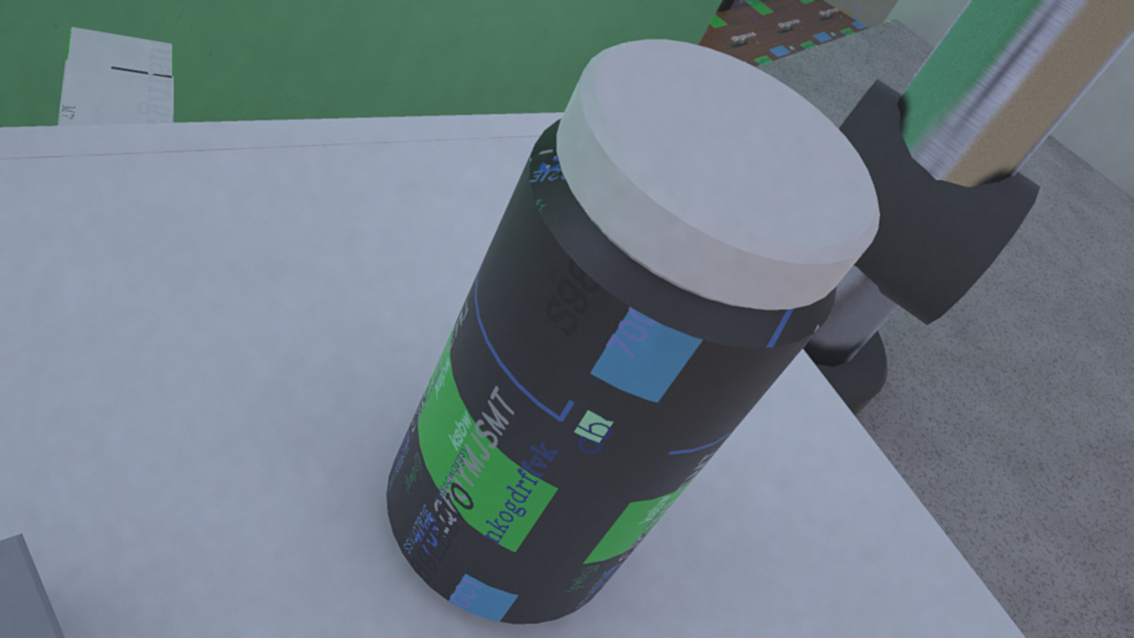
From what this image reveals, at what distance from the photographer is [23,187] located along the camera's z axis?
272 millimetres

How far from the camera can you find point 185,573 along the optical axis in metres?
0.217

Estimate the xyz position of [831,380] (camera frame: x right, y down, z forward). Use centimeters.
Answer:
(17.5, 4.1, 64.2)

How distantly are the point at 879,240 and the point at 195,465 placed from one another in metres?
0.433

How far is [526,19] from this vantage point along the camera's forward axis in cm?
107.9

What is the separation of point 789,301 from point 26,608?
147 mm

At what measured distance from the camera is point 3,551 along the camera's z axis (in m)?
0.181

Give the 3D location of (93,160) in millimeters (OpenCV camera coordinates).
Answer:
(-141, -47, 288)

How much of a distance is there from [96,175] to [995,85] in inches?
17.44

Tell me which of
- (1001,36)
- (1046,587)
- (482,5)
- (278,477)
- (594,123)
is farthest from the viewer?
(482,5)

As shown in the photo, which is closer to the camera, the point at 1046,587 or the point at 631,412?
the point at 631,412

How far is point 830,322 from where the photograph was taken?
0.622m

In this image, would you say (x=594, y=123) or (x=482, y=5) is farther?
(x=482, y=5)

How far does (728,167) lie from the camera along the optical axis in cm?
16.0

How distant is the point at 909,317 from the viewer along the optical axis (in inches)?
31.22

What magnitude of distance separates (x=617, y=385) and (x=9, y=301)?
16.9 centimetres

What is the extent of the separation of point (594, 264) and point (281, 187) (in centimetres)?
18.1

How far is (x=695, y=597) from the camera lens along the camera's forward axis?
264 millimetres

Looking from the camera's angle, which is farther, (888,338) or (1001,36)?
(888,338)

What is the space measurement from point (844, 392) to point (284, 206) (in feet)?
1.440

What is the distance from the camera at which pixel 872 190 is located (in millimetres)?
174

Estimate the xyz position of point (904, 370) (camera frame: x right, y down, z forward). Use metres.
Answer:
(0.259, 0.040, 0.741)

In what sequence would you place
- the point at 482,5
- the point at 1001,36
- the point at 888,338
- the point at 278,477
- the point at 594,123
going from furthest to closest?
the point at 482,5
the point at 888,338
the point at 1001,36
the point at 278,477
the point at 594,123
